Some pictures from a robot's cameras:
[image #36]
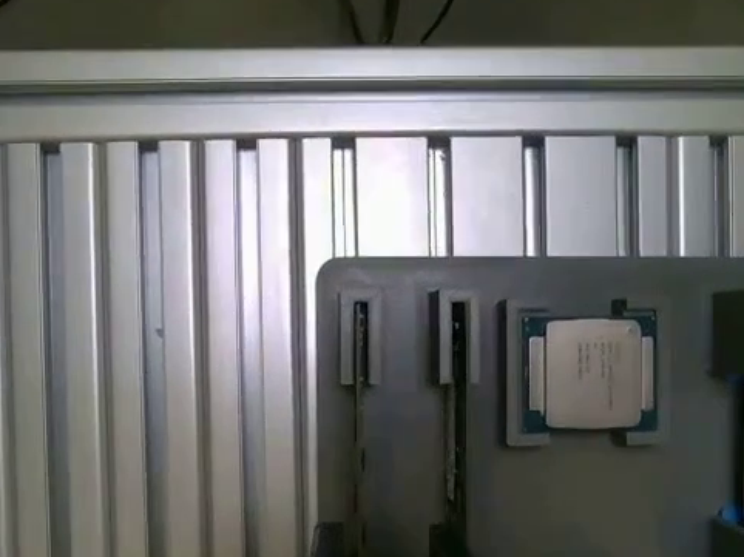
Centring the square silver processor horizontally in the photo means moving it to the left.
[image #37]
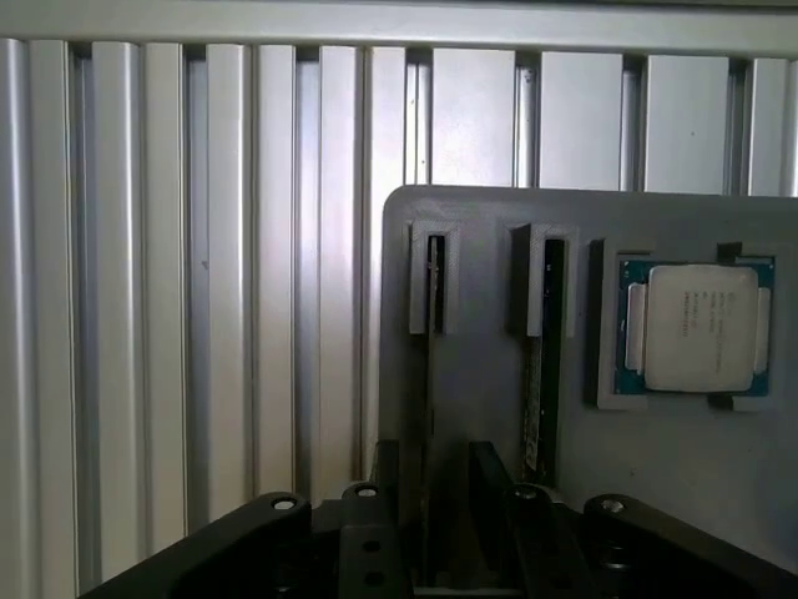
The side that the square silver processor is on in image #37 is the right.
